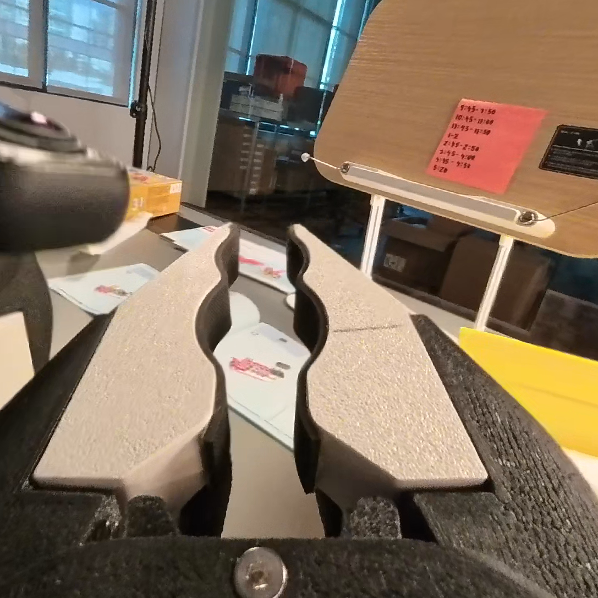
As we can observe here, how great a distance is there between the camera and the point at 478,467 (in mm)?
70

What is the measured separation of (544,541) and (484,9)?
50.6 cm

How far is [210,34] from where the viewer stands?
3422 millimetres

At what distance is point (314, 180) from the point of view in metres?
4.85

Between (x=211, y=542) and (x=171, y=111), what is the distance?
3941 mm

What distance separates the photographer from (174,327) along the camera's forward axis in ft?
0.30

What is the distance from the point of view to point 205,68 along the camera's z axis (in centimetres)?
350.3

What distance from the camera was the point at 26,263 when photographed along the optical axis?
17.6 cm

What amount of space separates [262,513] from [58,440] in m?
0.21

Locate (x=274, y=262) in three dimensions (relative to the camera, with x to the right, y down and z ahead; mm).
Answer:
(-40, -55, 647)

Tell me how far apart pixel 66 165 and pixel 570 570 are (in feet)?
0.36

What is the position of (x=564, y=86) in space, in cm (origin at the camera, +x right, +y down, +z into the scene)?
(22.0, -18.0, 38.2)

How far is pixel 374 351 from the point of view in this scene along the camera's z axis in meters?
0.09

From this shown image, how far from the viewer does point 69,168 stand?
0.09m

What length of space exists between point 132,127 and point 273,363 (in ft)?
12.30

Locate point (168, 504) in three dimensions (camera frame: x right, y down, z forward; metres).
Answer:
(-0.021, 0.033, 0.071)

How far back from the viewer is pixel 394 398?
79mm
